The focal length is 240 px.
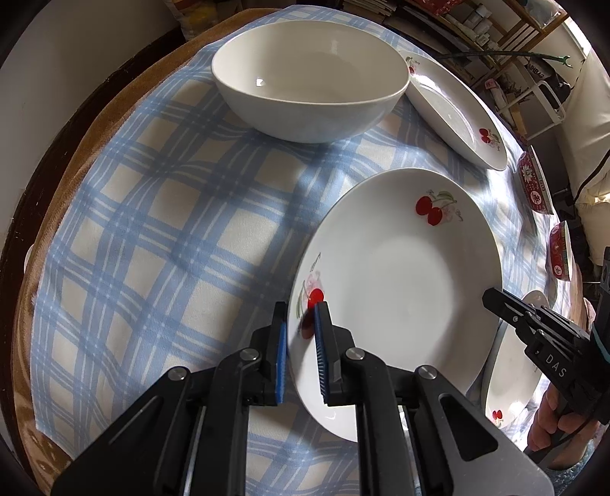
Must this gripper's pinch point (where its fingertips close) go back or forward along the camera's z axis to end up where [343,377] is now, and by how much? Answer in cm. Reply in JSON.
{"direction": "back", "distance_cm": 6.0}

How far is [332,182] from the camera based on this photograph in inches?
5.89

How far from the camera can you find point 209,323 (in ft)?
0.411

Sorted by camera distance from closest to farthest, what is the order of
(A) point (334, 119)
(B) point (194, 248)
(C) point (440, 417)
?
1. (C) point (440, 417)
2. (A) point (334, 119)
3. (B) point (194, 248)

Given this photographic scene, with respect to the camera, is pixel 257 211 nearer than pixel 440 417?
No

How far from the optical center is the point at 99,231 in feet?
0.395

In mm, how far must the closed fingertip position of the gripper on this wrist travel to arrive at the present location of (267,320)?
21

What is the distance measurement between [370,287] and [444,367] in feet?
0.327

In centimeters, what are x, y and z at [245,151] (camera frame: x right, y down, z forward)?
(-3.9, -6.8, 15.2)

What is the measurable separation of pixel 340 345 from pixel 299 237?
0.076 m

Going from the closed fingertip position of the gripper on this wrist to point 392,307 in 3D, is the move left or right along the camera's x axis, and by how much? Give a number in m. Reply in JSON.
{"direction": "right", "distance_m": 0.062}

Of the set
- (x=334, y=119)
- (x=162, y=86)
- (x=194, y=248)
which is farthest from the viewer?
(x=162, y=86)

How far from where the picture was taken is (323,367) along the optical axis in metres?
0.075

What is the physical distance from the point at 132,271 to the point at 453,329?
0.242 metres

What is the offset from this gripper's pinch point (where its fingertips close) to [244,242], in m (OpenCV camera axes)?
(-0.034, -0.039, 0.008)

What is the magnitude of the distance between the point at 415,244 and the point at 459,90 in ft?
0.912

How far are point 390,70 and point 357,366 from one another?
7.43 inches

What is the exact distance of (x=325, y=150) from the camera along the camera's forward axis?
16.1 centimetres

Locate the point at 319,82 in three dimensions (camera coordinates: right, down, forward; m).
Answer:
(0.016, -0.149, 0.172)

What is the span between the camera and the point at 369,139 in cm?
16.9

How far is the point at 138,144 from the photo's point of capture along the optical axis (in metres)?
0.142

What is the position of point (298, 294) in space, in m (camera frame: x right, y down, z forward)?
(-0.002, 0.022, 0.111)

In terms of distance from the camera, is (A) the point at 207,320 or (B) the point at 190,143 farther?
(B) the point at 190,143

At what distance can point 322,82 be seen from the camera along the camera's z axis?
17.2cm

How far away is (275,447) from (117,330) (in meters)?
0.128

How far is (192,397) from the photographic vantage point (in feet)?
0.198

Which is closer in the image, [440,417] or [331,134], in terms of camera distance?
[440,417]
